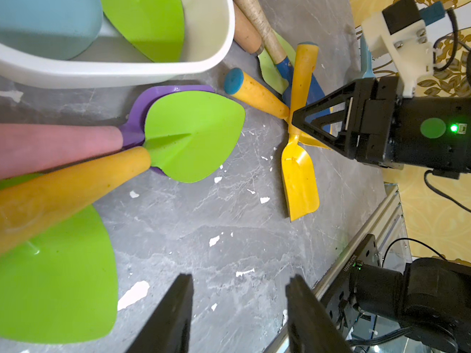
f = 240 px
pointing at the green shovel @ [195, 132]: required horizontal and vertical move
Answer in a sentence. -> Depth aside, aligning with the green shovel @ [195, 132] needs a move of 0.034m left and 0.004m up.
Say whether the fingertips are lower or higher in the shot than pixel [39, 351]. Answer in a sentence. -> In the shot, the fingertips appear higher than pixel [39, 351].
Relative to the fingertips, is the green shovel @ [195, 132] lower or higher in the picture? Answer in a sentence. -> In the picture, the green shovel @ [195, 132] appears higher than the fingertips.
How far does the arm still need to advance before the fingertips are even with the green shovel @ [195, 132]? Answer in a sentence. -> Depth-wise, along the approach, the green shovel @ [195, 132] lies in front of the fingers by 0.140m.
